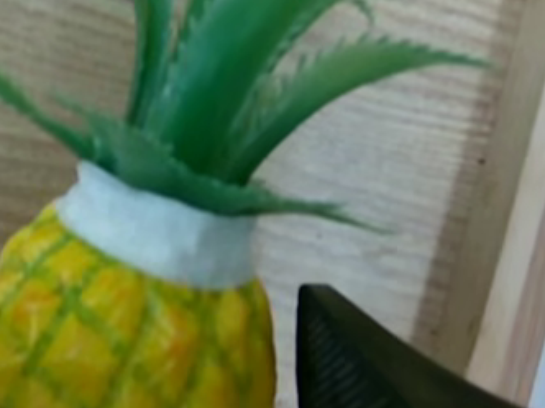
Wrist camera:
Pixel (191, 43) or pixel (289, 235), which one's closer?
The closer one is pixel (191, 43).
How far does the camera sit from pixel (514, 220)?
Depth: 151mm.
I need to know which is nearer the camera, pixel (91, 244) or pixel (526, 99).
Pixel (91, 244) is closer to the camera.
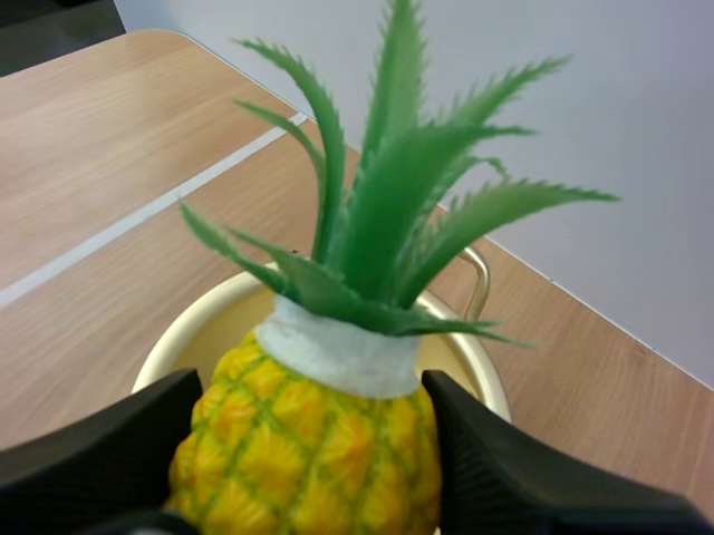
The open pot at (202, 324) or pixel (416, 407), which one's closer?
The closer one is pixel (416, 407).
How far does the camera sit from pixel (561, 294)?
Depth: 320mm.
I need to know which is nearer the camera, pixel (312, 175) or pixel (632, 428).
Pixel (632, 428) is closer to the camera.
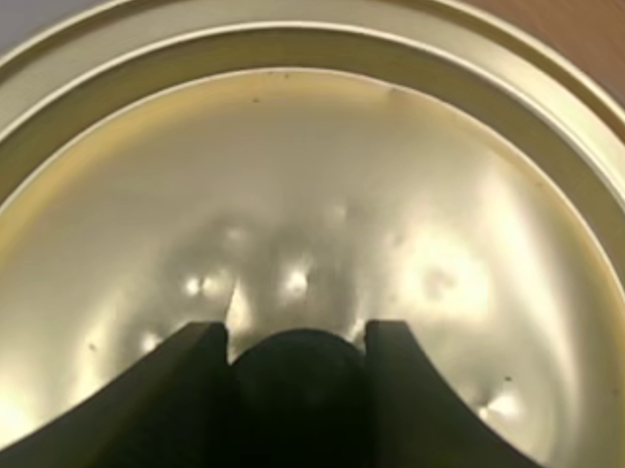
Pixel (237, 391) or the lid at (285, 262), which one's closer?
The closer one is pixel (237, 391).
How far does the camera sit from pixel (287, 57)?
Depth: 157mm.
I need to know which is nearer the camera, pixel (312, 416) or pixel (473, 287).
Pixel (312, 416) is closer to the camera.
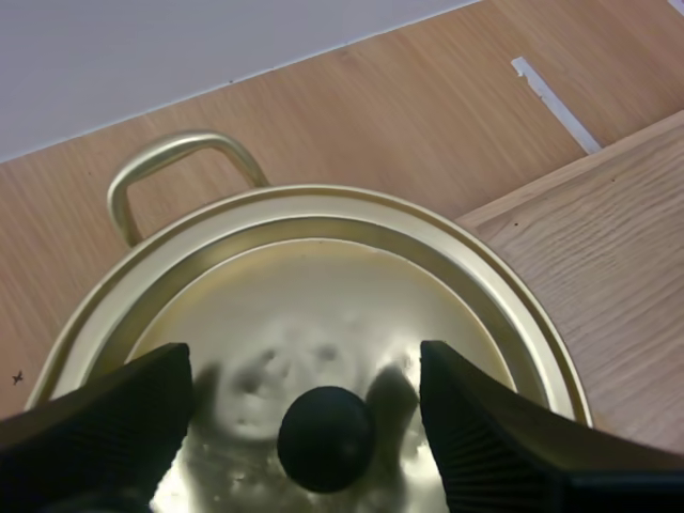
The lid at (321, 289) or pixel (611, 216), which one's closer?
The closer one is the lid at (321, 289).
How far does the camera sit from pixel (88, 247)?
Depth: 211mm.
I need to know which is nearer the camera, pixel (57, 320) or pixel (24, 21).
Pixel (57, 320) is closer to the camera.
